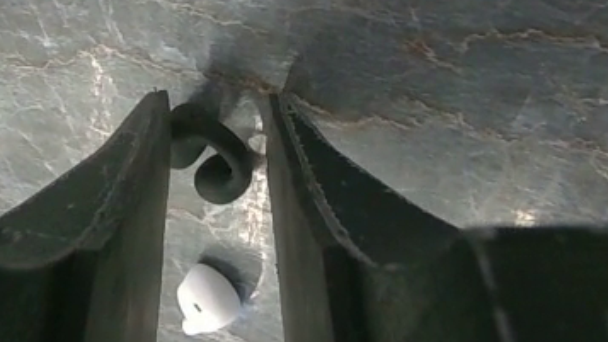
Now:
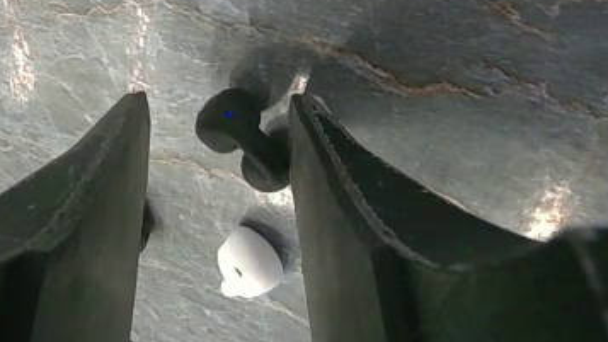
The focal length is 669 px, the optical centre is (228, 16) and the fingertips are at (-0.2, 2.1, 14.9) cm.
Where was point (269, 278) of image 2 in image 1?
[228, 312]
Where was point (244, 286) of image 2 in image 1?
[204, 322]
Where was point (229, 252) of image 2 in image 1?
[188, 290]
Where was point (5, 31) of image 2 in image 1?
out of view
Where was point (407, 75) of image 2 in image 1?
[342, 111]
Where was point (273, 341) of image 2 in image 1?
out of view
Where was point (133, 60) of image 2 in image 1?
[90, 108]
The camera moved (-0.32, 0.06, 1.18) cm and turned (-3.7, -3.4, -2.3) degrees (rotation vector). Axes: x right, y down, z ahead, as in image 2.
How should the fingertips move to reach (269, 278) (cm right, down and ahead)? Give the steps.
Match in image 1: (228, 312)
Lens distortion: small
With the camera's turn undone = (228, 312) rotated by (3.7, 3.4, 2.3) degrees = (256, 263)
Parallax in y = 263 - 278 = -15 px
Pixels from centre = 263 - 16 = 247 px
Depth = (focal length * move down - pixels from centre * move ahead) / parallax = (669 * 0.06 - 247 * 1.18) / (-15) = (40.14 - 291.46) / (-15) = -251.32 / (-15) = 16.8 cm
Right of the camera = (x - centre x) * depth / focal length = (269 - 228) * 16.8 / 669 = 1.0 cm
Down from the camera = (y - centre y) * depth / focal length = (278 - 16) * 16.8 / 669 = 6.6 cm
Offset = (right, down, depth) - fingertips = (1.0, 6.6, 16.8) - (-0.2, 2.1, 14.9) = (1.2, 4.5, 1.9) cm
Between the fingers? no
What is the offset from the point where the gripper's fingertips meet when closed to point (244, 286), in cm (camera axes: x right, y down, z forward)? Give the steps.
Match in image 1: (204, 322)
Lens distortion: small
With the camera's turn undone = (204, 322) rotated by (3.7, 3.4, 2.3) degrees = (233, 271)
Parallax in y = 271 - 286 = -15 px
Pixels from centre = 271 - 16 = 255 px
Depth = (focal length * move down - pixels from centre * move ahead) / parallax = (669 * 0.06 - 255 * 1.18) / (-15) = (40.14 - 300.9) / (-15) = -260.76 / (-15) = 17.4 cm
Right of the camera = (x - centre x) * depth / focal length = (244 - 228) * 17.4 / 669 = 0.4 cm
Down from the camera = (y - centre y) * depth / focal length = (286 - 16) * 17.4 / 669 = 7.0 cm
Offset = (right, down, depth) - fingertips = (0.4, 7.0, 17.4) - (-0.2, 2.1, 14.9) = (0.6, 4.9, 2.5) cm
Between the fingers? no
